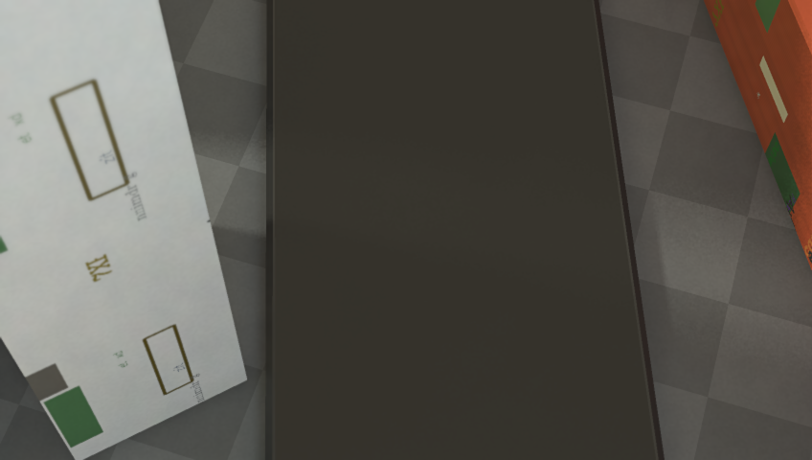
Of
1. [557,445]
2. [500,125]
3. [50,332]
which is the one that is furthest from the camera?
[500,125]

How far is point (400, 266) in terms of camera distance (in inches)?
10.93

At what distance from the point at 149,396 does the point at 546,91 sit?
109 millimetres

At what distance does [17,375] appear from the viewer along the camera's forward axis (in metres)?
0.27

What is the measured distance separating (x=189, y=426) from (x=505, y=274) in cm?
7.0

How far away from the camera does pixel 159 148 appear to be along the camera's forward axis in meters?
0.19

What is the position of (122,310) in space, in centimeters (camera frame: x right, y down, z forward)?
(-4.7, 1.3, 22.4)

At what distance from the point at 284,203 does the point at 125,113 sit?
10.4cm

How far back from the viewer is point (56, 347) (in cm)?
22.4

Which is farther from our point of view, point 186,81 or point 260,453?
point 186,81

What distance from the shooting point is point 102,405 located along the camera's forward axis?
25.0cm

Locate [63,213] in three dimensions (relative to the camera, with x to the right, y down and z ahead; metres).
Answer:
(-0.049, -0.002, 0.193)

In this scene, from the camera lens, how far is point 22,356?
0.22 metres

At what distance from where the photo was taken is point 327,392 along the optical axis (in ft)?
0.87

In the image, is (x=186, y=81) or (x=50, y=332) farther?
(x=186, y=81)

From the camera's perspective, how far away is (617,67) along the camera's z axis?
31.2cm

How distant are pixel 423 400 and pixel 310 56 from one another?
85mm

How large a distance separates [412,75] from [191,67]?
2.03 inches

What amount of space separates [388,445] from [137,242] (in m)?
0.07

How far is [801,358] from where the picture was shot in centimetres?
27.8

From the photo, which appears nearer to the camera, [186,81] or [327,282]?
[327,282]

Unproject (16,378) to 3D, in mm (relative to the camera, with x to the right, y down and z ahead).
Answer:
(-78, 30, 274)

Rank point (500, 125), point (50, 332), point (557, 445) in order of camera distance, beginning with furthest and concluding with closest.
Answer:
point (500, 125)
point (557, 445)
point (50, 332)
